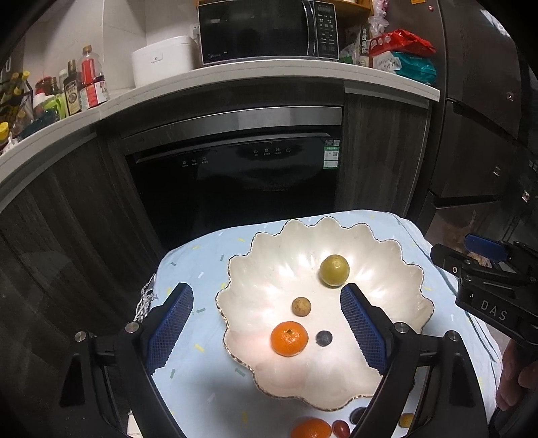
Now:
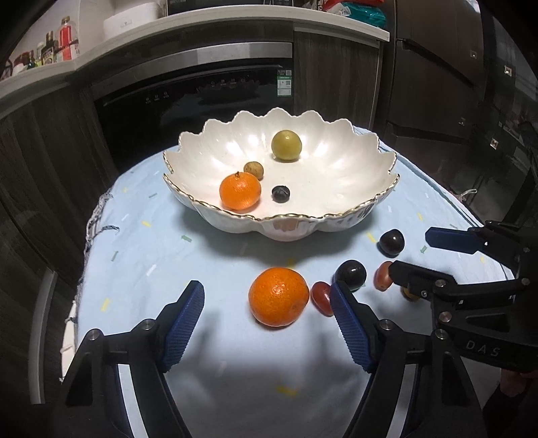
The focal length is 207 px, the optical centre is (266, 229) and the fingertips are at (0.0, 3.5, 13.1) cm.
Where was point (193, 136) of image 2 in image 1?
[242, 259]
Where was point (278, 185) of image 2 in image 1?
[323, 330]
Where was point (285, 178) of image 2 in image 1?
[330, 313]
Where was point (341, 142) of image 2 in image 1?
[387, 266]
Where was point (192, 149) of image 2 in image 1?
[241, 274]
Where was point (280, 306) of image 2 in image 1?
out of view
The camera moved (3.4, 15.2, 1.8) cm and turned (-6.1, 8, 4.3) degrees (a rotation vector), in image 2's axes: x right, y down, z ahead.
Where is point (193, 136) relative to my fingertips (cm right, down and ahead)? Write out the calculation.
Same point in image 1: (242, 259)
Lens distortion: too large to triangulate
Depth by eye ≈ 26.6 cm
Right of the camera ≈ -10.6 cm
Down from the camera ≈ -13.4 cm
Offset = (right, down, depth) - fingertips = (-10.6, -13.4, 26.6) - (0.0, 3.5, 13.1) = (-10.6, -16.9, 13.5) cm
Would the fingertips close on that exact spot? no
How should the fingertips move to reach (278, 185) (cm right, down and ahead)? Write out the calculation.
Same point in image 1: (323, 330)
Lens distortion: too large to triangulate
Depth by eye ≈ 23.9 cm
Right of the camera = (x - centre x) · depth / focal length = (278 - 266) · 23.9 / 207 = 1.4 cm
Down from the camera = (y - centre y) · depth / focal length = (185 - 229) · 23.9 / 207 = -5.1 cm
Offset = (right, down, depth) - fingertips = (1.4, -5.1, 23.9) - (0.0, 3.5, 13.1) = (1.4, -8.6, 10.8) cm
Would the fingertips close on that exact spot? no
